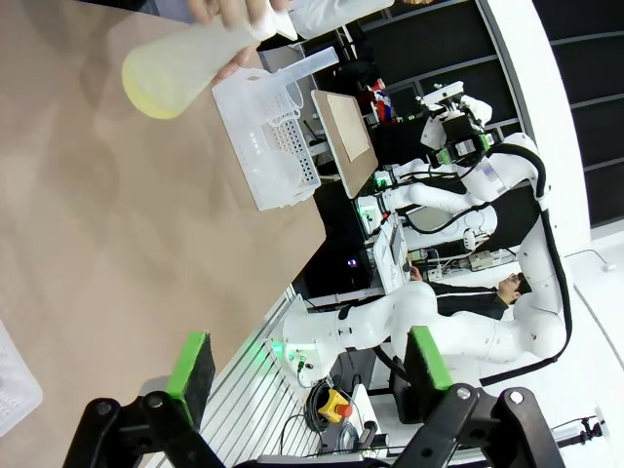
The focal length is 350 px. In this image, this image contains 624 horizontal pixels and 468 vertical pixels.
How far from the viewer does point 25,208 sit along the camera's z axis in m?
0.27

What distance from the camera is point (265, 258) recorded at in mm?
674

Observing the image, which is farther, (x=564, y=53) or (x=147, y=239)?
(x=564, y=53)

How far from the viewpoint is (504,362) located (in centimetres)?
72.1

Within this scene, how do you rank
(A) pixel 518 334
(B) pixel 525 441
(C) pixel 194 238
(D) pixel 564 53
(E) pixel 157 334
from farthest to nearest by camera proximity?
1. (D) pixel 564 53
2. (A) pixel 518 334
3. (C) pixel 194 238
4. (E) pixel 157 334
5. (B) pixel 525 441

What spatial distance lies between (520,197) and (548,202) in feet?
14.84

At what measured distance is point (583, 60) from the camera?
121.82 inches

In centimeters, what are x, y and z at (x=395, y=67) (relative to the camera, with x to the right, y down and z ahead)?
(113.6, -232.0, 426.7)

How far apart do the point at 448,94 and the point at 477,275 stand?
4.64m

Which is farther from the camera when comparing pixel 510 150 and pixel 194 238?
pixel 510 150

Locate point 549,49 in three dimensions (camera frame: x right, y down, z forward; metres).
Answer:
(2.996, -2.400, 3.223)

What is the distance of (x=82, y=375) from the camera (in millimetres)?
285

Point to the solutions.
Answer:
(160, 86)

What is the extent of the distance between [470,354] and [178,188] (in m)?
0.71

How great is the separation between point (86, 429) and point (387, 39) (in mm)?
5026

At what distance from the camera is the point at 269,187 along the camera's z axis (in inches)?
26.32

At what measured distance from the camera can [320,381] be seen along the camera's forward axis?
0.99 metres

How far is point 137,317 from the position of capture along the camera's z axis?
376 millimetres
